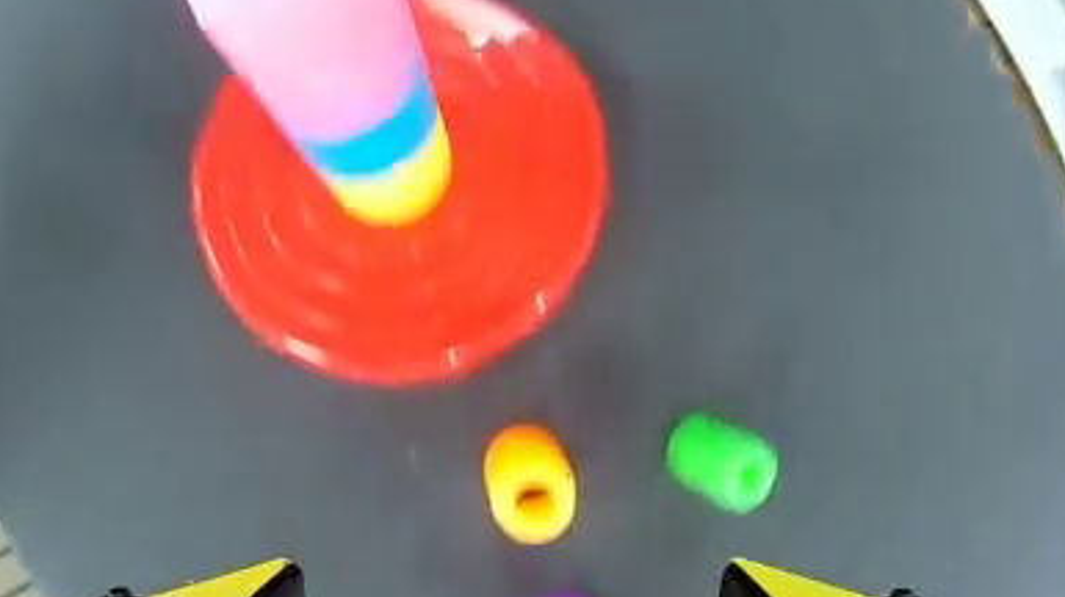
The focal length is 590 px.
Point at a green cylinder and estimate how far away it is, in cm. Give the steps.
Pixel: (720, 460)
Opposite edges: (704, 496), (739, 426)
Apparent span = sqrt((739 - 704)**2 + (496 - 426)**2) = 78 px
True span ~ 2.8 cm
Depth = focal length * true span / apparent span = 590 * 2.8 / 78 = 21.2 cm
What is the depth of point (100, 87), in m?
0.207
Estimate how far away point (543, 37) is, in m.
0.204
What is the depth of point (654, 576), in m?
0.243
